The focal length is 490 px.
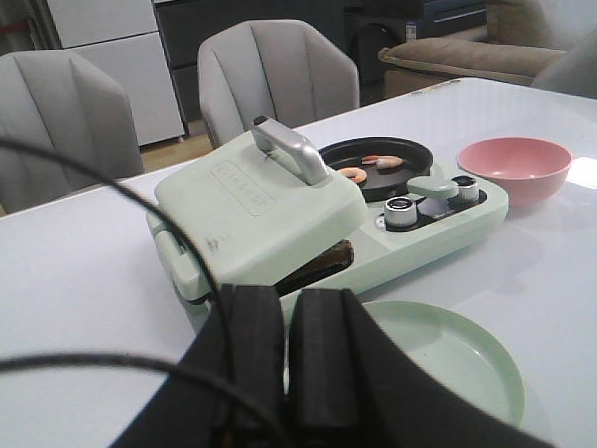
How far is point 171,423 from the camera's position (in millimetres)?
68

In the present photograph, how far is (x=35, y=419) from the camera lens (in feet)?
1.443

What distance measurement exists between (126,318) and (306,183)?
253mm

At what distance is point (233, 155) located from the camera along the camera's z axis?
0.581 meters

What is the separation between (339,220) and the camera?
44.0 centimetres

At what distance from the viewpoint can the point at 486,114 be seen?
3.067ft

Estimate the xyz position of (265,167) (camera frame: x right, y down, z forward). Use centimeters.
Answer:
(-3.6, -6.2, 53.1)

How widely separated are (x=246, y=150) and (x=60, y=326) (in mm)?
286

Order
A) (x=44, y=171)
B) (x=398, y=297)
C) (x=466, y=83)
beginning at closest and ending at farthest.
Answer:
(x=398, y=297) → (x=466, y=83) → (x=44, y=171)

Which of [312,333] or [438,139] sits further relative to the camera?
[438,139]

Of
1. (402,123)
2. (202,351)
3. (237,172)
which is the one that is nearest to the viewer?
(202,351)

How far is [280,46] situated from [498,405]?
1.271 metres

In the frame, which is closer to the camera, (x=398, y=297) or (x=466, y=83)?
(x=398, y=297)

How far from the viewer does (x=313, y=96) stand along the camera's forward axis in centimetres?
147.2

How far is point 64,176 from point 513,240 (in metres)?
1.519

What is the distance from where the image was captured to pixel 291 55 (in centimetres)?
144.6

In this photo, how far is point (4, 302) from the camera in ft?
1.985

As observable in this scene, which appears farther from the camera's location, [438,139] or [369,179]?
[438,139]

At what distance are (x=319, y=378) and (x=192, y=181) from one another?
1.648 ft

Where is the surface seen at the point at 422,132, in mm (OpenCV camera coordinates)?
(228, -169, 903)

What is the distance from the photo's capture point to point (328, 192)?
45.4 cm

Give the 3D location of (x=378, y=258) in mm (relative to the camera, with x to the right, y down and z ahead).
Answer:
(78, 33, 478)

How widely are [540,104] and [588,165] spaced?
0.284 meters
